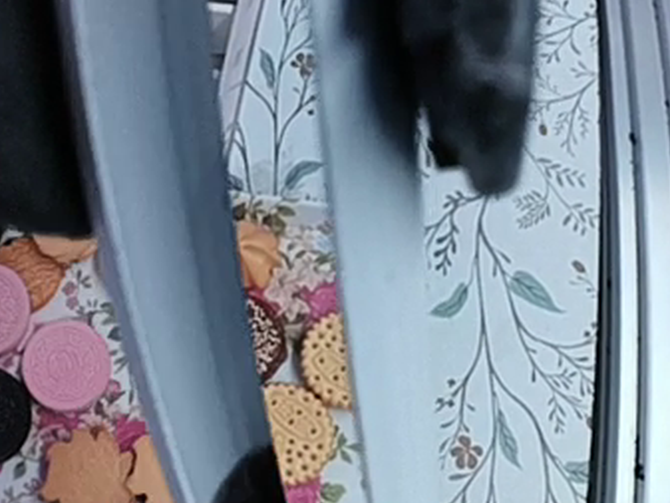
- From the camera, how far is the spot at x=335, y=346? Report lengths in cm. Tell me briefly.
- The spot at x=335, y=346 lies at roughly 31.5 centimetres from the camera.
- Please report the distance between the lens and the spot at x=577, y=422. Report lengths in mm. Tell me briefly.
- The z-distance from the camera to the spot at x=577, y=422 is 324 millimetres.
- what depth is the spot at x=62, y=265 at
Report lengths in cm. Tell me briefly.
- The range from the camera to the spot at x=62, y=265 is 32.5 centimetres.
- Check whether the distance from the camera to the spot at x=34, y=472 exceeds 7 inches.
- Yes
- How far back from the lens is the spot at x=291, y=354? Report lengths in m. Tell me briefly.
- Looking through the camera, the spot at x=291, y=354 is about 0.322 metres away.
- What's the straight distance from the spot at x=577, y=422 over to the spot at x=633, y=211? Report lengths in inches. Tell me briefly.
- The 3D distance between the spot at x=577, y=422 and the spot at x=633, y=211 comes to 5.2 inches.
